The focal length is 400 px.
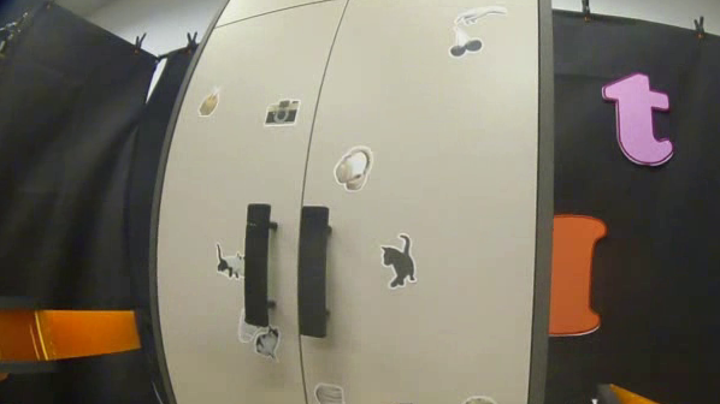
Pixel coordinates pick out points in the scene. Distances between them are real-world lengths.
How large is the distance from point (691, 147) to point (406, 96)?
808 millimetres

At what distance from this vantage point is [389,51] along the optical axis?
18.39 inches

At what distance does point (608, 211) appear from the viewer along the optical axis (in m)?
0.755

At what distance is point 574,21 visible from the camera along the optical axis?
962 millimetres

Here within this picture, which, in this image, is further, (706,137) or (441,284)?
(706,137)

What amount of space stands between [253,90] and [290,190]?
18.3 cm

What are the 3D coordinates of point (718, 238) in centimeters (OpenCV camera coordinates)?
(83.9, 8.2, 61.5)

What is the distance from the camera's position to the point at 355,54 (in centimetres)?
48.1

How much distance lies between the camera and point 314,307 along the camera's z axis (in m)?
0.375

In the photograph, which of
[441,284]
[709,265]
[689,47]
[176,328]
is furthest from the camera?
[689,47]

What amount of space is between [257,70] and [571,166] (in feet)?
2.398

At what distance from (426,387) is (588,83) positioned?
93.4cm

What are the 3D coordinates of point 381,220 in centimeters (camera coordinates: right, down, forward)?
(2.3, 2.3, 41.5)

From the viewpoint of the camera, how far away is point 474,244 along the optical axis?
38.0cm

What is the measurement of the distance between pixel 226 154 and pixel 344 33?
241 millimetres

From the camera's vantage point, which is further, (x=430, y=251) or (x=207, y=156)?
(x=207, y=156)

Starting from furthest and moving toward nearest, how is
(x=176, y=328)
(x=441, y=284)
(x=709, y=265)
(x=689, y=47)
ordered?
1. (x=689, y=47)
2. (x=709, y=265)
3. (x=176, y=328)
4. (x=441, y=284)

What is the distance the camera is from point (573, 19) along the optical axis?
37.95 inches

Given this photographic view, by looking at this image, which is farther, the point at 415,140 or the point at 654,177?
the point at 654,177

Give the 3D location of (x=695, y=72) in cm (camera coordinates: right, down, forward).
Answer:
(90.5, -47.8, 73.6)

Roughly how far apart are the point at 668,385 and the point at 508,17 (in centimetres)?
96.2

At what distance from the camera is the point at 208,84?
55.0 cm

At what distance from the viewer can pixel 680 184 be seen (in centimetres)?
68.8
